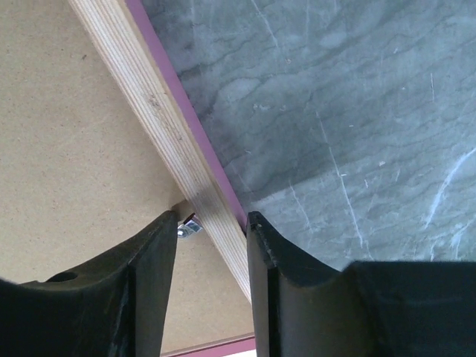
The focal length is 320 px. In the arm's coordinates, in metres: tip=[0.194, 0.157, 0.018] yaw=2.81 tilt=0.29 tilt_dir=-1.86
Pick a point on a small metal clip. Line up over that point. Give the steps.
Small metal clip: pixel (189, 227)
Going straight down, the gripper lands at: (212, 216)
Error right in the picture ≈ -0.012 m
Error up in the picture ≈ -0.014 m
Picture right, in the arm's axes = (cos(yaw), sin(yaw)) = (cos(2.81), sin(2.81)) = (-0.946, 0.326)
Picture up, in the arm's axes = (-sin(yaw), cos(yaw)) = (-0.326, -0.946)
Move = error right × picture right + error up × picture up = -0.012 × (-0.946, 0.326) + (-0.014) × (-0.326, -0.946) = (0.016, 0.009) m
New position = tip + move = (0.194, 0.157) + (0.016, 0.009) = (0.210, 0.166) m
Distance to move = √(0.016² + 0.009²) = 0.018 m
Lined up before the move (within 0.02 m)? 0.018 < 0.02, so yes
